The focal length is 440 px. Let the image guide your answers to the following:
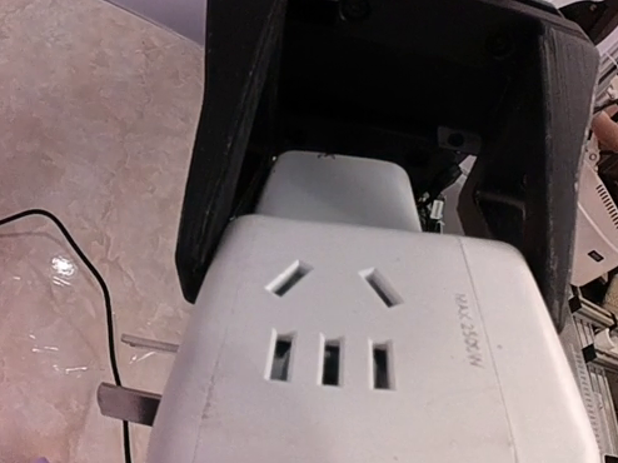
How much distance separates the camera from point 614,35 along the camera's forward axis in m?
0.57

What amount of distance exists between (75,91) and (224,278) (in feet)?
1.55

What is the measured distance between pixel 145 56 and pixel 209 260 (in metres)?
0.55

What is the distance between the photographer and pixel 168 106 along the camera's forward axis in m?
0.50

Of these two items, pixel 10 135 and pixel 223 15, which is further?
pixel 10 135

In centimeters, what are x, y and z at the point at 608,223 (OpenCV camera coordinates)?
(66.7, -1.0, 83.2)

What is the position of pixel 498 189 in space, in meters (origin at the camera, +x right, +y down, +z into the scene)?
(0.049, -0.011, 0.107)

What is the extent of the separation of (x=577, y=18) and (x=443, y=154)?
1.234 ft

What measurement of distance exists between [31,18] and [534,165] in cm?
61.3

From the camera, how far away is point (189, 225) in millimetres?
75

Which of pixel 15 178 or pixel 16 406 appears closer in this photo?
pixel 16 406

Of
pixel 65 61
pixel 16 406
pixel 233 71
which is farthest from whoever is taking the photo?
pixel 65 61

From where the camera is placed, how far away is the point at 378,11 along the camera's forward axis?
104mm

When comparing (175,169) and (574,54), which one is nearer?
(574,54)

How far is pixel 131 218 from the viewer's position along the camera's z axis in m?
0.40

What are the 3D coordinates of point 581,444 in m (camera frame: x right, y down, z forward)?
(0.033, 0.028, 0.044)

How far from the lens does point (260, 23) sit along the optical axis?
0.287ft

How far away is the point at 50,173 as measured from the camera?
1.207 ft

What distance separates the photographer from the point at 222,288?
67 mm

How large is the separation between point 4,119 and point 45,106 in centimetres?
5.0

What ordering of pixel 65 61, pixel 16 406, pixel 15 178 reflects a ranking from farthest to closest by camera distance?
pixel 65 61 > pixel 15 178 > pixel 16 406

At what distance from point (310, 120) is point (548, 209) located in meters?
0.08

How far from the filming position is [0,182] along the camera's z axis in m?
0.33
